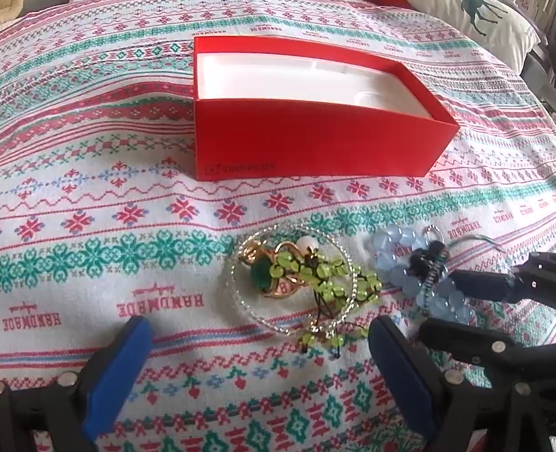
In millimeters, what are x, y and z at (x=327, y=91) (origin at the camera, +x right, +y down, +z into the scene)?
(36, -94, 182)

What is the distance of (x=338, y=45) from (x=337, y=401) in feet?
1.299

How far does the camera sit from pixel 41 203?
0.115 metres

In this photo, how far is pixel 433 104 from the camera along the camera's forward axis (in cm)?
18.6

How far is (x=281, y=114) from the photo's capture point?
0.135 m

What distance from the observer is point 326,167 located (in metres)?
0.178

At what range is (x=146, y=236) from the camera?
0.124 m

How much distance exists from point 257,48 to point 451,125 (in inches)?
5.85

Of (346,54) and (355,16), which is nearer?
(346,54)

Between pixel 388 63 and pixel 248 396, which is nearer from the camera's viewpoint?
pixel 248 396

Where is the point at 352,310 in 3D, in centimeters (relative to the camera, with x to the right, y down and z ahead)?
(3.7, 4.1, 13.4)

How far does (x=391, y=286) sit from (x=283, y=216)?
7.2cm

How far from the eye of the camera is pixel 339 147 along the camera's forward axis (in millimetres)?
164

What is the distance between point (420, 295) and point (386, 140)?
0.316 feet

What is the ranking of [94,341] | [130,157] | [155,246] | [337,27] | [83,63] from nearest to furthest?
1. [94,341]
2. [155,246]
3. [130,157]
4. [83,63]
5. [337,27]

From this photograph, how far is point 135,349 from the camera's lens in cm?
8.8

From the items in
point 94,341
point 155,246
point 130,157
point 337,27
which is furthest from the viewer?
point 337,27

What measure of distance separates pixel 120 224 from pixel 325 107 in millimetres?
118

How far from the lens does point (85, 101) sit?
0.173 meters

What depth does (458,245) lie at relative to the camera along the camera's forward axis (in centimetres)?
17.4

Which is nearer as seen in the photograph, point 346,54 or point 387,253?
point 387,253

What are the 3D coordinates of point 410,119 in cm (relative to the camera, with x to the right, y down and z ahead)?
(8.1, -6.6, 15.2)

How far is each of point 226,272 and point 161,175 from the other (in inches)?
2.68
